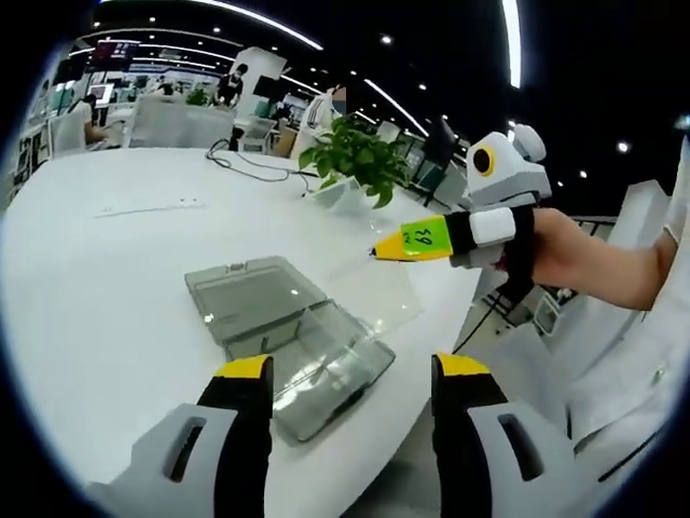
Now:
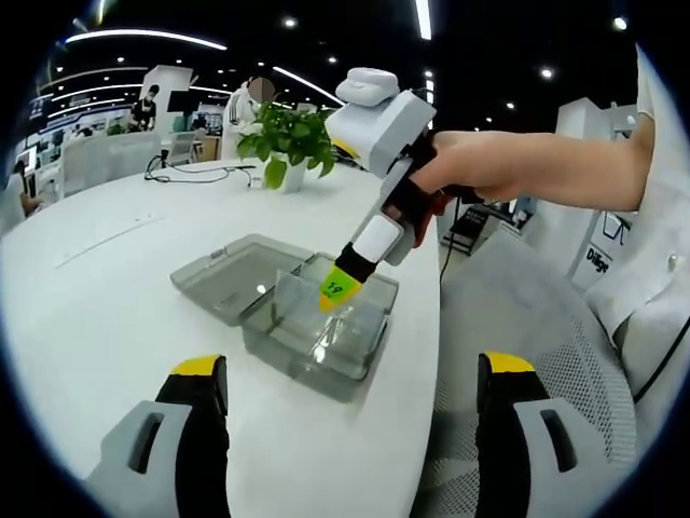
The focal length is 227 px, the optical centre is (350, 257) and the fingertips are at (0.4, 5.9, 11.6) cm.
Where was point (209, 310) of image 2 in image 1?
[206, 322]
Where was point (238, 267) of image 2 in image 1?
[251, 285]
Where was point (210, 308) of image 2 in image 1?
[207, 321]
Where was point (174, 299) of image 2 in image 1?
[181, 298]
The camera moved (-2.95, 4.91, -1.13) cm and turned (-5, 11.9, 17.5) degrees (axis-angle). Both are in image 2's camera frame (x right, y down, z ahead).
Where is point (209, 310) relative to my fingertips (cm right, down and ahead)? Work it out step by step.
In image 1: (206, 322)
Lens distortion: too large to triangulate
Depth by eye ≈ 18.1 cm
Right of the camera ≈ -13.3 cm
Down from the camera ≈ 5.0 cm
From the fingertips = (right, down, depth) - fingertips = (-13.3, 5.0, 18.1) - (0.4, 5.9, 11.6) = (-13.7, -0.9, 6.5) cm
Is that point where the fingertips would close? no
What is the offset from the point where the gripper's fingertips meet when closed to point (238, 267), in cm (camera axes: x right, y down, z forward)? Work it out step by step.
In image 1: (251, 285)
Lens distortion: too large to triangulate
Depth by eye ≈ 26.2 cm
Right of the camera ≈ -14.0 cm
Down from the camera ≈ 1.2 cm
From the fingertips = (right, down, depth) - fingertips = (-14.0, 1.2, 26.2) - (0.4, 5.9, 11.6) = (-14.4, -4.7, 14.6) cm
Is that point where the fingertips would close? no
